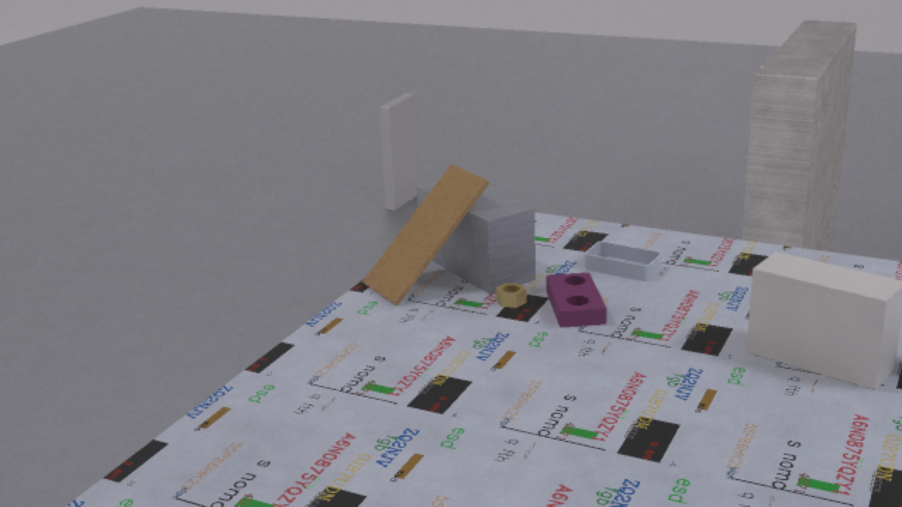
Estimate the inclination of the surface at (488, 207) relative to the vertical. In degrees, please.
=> 90
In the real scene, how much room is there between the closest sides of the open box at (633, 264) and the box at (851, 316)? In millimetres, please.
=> 148
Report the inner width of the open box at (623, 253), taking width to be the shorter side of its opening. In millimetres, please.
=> 37
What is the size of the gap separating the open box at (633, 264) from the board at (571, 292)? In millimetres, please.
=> 38
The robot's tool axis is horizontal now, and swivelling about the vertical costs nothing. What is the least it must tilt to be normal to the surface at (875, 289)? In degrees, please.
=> 89
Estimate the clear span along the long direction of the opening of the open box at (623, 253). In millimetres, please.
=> 67
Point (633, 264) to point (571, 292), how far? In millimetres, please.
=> 90
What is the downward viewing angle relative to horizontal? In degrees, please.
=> 23
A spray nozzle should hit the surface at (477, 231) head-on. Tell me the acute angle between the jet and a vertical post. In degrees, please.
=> 90
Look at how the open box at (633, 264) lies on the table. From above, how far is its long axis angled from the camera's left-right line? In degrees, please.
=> 32
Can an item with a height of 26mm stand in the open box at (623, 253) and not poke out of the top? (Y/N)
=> N.
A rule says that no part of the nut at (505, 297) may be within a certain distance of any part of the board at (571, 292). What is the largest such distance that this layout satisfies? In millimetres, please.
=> 22
